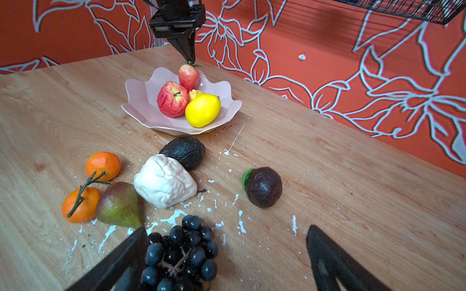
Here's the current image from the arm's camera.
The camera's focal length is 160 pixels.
I'm curious how wide the yellow lemon @ (203, 108) is. Roughly is fine. Use a full sentence.
The estimated width of the yellow lemon @ (203, 108) is 6 cm.
